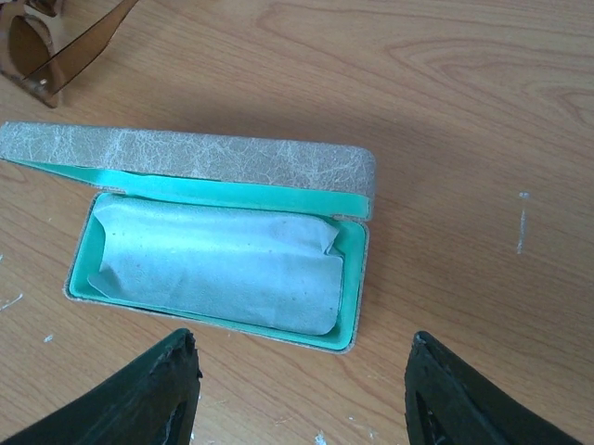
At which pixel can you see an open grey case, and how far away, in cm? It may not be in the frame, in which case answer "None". (223, 167), 12.9 cm
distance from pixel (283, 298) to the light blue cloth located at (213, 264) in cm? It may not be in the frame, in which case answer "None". 4.4 cm.
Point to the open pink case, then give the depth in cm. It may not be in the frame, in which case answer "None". None
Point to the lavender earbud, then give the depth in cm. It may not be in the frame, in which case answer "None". None
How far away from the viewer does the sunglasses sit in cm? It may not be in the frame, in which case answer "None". 25.0 cm.
